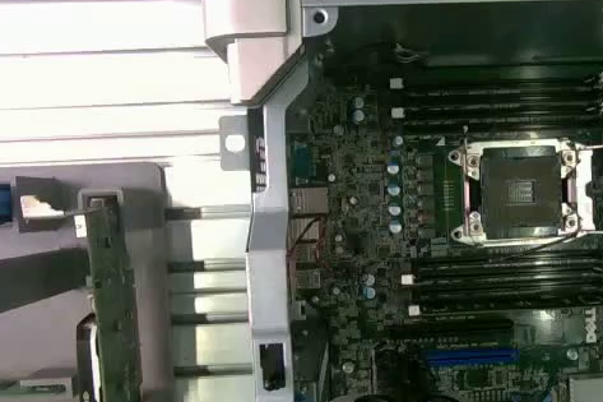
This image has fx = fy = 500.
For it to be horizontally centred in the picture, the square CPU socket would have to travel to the left.
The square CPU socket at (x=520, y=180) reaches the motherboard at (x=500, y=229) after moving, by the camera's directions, 1.4 cm left, 3.5 cm down and 0.1 cm forward.
